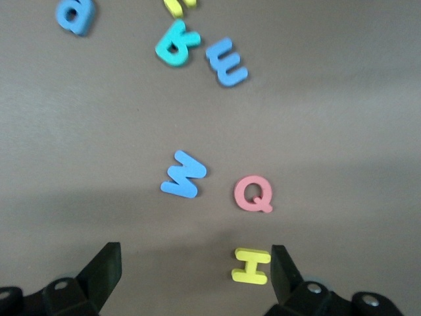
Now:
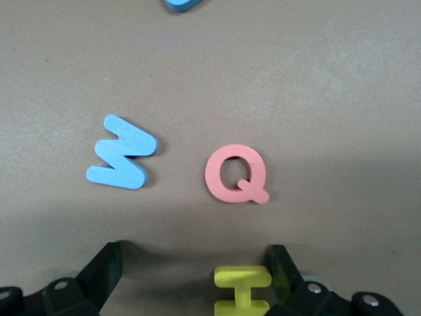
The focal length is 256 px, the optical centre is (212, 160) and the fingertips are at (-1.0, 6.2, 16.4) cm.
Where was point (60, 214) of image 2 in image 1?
[140, 209]
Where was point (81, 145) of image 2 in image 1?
[158, 168]
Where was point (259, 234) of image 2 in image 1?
[264, 230]
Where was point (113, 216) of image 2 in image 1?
[174, 213]
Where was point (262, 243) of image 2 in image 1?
[266, 236]
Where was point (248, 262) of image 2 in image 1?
[256, 247]
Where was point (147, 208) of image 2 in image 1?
[196, 210]
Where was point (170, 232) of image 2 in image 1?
[209, 225]
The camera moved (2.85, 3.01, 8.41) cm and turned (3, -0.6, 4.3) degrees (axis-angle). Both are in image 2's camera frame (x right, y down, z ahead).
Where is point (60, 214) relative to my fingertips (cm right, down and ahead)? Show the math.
In image 1: (140, 209)
Lens distortion: small
With the camera's turn undone = (140, 209) rotated by (-3, 0.6, -4.3) degrees = (146, 228)
Parallax in x = 146 − 60 = 86 px
Pixels from centre = 146 − 212 = -66 px
Depth = (focal length × move right − pixels from centre × move ahead) ÷ parallax = (256 × 2.85 − (-66) × 8.41) ÷ 86 = (729.6 − (-555.06)) ÷ 86 = 1284.66 ÷ 86 = 14.9 cm
Right of the camera ≈ -9.0 cm
Down from the camera ≈ 3.1 cm
From the fingertips = (right, down, depth) − fingertips = (-9.0, 3.1, 14.9) − (-1.0, 6.2, 16.4) = (-8.0, -3.1, -1.5) cm
Is that point where the fingertips would close? no
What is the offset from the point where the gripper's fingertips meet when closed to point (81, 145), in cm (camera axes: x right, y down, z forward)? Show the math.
In image 1: (158, 168)
Lens distortion: small
With the camera's turn undone = (158, 168) rotated by (-3, 0.6, -4.3) degrees = (162, 185)
Parallax in x = 162 − 81 = 81 px
Pixels from centre = 162 − 212 = -50 px
Depth = (focal length × move right − pixels from centre × move ahead) ÷ parallax = (256 × 2.85 − (-50) × 8.41) ÷ 81 = (729.6 − (-420.5)) ÷ 81 = 1150.1 ÷ 81 = 14.2 cm
Right of the camera = (x − centre x) × depth ÷ focal length = (81 − 212) × 14.2 ÷ 256 = -7.3 cm
Down from the camera = (y − centre y) × depth ÷ focal length = (145 − 160) × 14.2 ÷ 256 = -0.8 cm
From the fingertips = (right, down, depth) − fingertips = (-7.3, -0.8, 14.2) − (-1.0, 6.2, 16.4) = (-6.3, -7.0, -2.2) cm
Is that point where the fingertips would close? no
